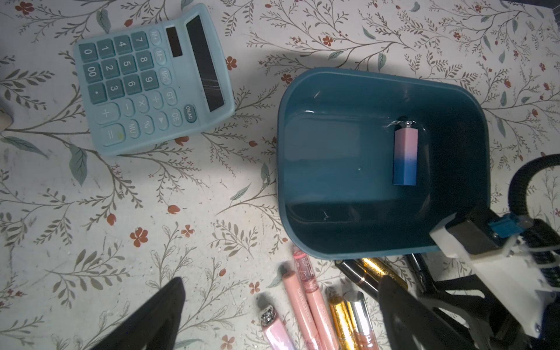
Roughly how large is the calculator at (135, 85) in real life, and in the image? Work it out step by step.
True size ≈ 14.7 cm
Edges: (83, 101), (225, 60)
Size in pixels = √((225 - 83)² + (101 - 60)²) = 148 px
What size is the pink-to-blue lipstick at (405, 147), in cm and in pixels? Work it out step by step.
True size ≈ 8.8 cm
Edges: (404, 185), (407, 120)
Size in pixels = √((407 - 404)² + (185 - 120)²) = 65 px
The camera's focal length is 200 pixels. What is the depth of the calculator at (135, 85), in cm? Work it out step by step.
Distance from the camera = focal length × true size / size in pixels = 200 × 14.7 / 148 = 19.9 cm
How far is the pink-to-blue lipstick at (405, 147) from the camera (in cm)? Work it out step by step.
Distance from the camera = focal length × true size / size in pixels = 200 × 8.8 / 65 = 27.1 cm
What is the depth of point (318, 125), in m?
0.256
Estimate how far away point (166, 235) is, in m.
0.205
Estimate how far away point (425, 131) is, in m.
0.277
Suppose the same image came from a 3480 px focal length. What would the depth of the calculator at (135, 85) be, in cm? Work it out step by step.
Distance from the camera = focal length × true size / size in pixels = 3480 × 14.7 / 148 = 345.6 cm
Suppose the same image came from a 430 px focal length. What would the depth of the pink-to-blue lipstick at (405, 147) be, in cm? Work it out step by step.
Distance from the camera = focal length × true size / size in pixels = 430 × 8.8 / 65 = 58.2 cm
